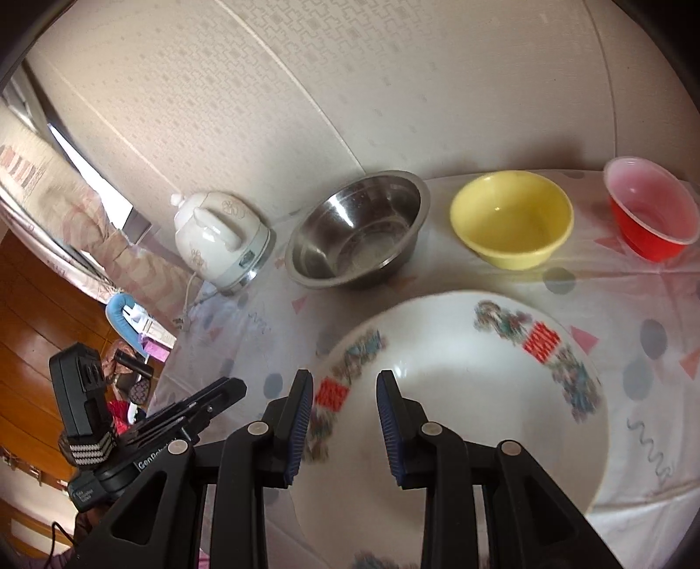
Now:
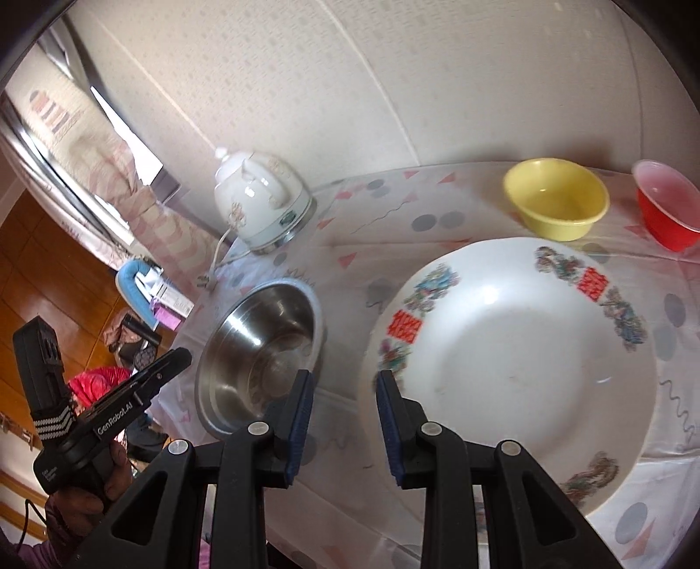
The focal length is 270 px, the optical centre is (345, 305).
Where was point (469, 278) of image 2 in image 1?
[400, 341]
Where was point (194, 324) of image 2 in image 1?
[174, 366]
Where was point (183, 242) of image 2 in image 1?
[158, 282]
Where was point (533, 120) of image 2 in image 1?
[488, 126]
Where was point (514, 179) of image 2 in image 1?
[462, 205]
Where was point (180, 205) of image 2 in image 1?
[155, 242]
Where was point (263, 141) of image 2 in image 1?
[218, 178]
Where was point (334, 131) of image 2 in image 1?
[283, 163]
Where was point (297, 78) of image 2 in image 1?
[239, 114]
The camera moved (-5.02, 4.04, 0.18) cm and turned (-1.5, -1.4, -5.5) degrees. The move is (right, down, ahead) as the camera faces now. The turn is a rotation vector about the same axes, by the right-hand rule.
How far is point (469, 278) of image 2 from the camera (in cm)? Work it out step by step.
Same point in image 1: (400, 341)
Lens distortion: too large to triangulate
Estimated depth ~ 18.4 cm
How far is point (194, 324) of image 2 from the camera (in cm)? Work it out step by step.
Same point in image 1: (174, 366)
Lens distortion: too large to triangulate
Estimated depth ~ 46.5 cm
